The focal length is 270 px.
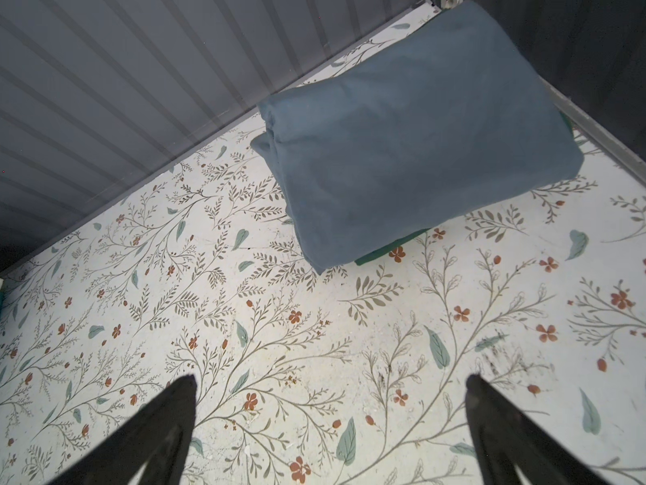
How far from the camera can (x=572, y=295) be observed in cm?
21.6

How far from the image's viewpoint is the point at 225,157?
445 mm

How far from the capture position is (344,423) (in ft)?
0.812

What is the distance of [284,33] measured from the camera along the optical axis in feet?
1.367

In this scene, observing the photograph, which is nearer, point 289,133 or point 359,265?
point 359,265

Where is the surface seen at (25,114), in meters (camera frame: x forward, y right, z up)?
(0.400, -0.427, 0.174)

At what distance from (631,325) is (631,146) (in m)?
0.192

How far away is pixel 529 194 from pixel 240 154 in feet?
1.257

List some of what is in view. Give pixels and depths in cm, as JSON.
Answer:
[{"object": "blue-grey t-shirt", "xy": [410, 138], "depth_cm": 25.4}]

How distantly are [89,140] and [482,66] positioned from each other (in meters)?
0.574

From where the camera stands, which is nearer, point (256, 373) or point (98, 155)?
point (256, 373)

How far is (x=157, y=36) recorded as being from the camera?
14.73 inches

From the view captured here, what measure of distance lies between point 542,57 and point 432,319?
0.336m

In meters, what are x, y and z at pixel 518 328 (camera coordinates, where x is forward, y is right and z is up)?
(0.223, 0.163, -0.067)

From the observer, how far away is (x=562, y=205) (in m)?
0.241

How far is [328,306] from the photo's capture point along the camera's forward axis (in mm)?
291

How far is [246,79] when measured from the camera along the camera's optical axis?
1.491 feet

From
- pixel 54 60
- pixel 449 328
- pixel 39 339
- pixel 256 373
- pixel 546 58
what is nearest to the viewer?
pixel 449 328
